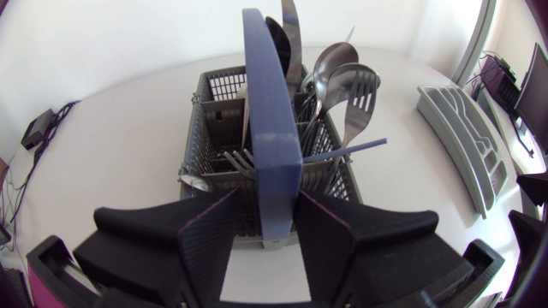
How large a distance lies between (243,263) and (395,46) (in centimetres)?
87.4

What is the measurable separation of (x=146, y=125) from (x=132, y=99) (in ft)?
0.452

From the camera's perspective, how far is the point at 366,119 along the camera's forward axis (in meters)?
0.152

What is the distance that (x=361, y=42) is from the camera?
22.65 inches

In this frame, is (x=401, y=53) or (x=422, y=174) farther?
(x=401, y=53)

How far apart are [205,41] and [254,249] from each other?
1.694ft

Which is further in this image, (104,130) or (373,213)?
(104,130)

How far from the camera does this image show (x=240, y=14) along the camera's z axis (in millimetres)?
442

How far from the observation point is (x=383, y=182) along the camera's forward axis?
0.272 meters

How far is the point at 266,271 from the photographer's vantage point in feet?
0.664

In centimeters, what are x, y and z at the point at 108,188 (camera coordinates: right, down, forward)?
(-29.4, 9.1, 26.5)

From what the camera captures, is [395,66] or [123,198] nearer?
[123,198]

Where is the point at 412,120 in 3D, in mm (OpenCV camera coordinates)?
(342, -46, 358)

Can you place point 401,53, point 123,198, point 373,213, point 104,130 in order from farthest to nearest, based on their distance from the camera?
point 401,53 → point 104,130 → point 123,198 → point 373,213

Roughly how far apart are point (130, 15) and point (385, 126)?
2.232 ft

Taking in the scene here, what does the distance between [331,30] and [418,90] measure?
1.085ft

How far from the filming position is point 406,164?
28.9 centimetres

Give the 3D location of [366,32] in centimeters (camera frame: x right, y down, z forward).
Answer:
(35.7, -38.1, 54.2)

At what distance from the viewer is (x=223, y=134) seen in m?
0.260

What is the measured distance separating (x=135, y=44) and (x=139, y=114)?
229 mm

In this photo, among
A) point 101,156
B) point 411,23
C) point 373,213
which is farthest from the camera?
point 411,23

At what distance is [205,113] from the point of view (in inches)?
9.28

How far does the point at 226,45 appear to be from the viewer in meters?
0.507
